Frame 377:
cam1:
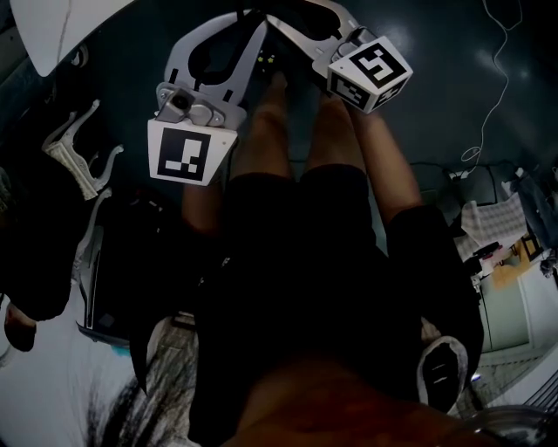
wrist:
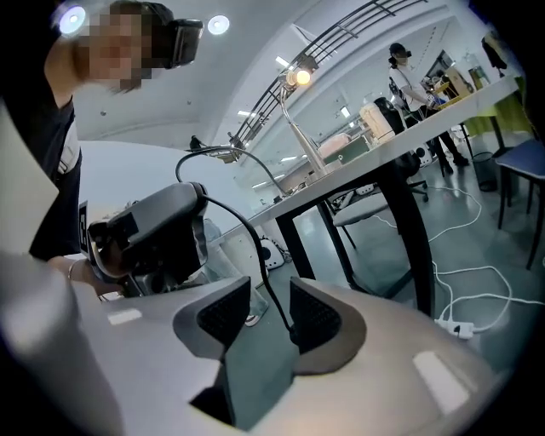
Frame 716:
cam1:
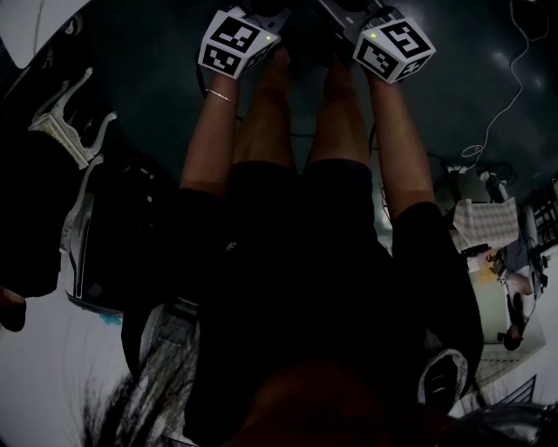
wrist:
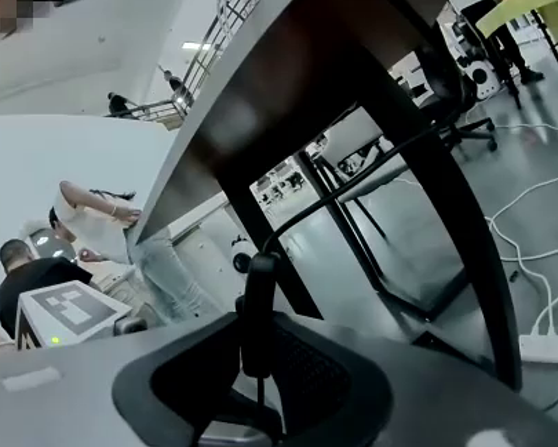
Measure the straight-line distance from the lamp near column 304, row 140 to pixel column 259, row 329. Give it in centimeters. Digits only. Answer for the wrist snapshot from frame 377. 116.9
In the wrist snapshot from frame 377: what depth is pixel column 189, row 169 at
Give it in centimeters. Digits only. 178.3
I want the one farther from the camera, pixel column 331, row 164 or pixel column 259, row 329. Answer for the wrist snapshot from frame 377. pixel column 259, row 329
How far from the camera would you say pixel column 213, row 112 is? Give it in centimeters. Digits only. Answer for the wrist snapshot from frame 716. 13.8
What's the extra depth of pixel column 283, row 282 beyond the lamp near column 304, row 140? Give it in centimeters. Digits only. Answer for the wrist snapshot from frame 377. 82.5
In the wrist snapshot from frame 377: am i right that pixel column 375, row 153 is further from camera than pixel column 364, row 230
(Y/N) N
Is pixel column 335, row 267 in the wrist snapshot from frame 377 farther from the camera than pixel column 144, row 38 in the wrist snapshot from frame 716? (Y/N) N
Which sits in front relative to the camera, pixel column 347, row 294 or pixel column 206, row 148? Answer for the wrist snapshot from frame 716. pixel column 206, row 148
